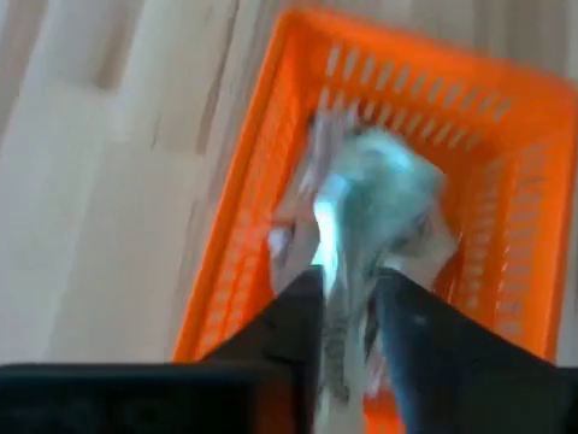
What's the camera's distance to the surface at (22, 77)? 0.194 m or so.
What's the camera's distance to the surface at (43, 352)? 0.170 m or so.
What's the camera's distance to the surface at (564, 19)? 0.205 m or so.
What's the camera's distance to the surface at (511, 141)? 0.160 m or so.
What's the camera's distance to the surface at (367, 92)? 0.164 m or so.
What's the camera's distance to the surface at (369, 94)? 0.165 m or so.
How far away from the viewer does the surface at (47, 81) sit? Its depth is about 0.194 m.
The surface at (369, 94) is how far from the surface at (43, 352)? Just about 0.175 m.
